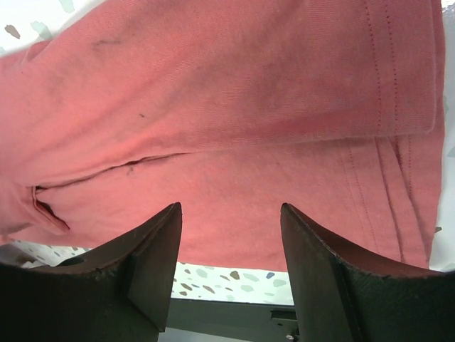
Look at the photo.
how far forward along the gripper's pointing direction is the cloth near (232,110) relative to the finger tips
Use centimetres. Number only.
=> 5.5
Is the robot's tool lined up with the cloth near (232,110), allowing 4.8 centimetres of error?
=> Yep.
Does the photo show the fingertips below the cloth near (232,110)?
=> Yep.
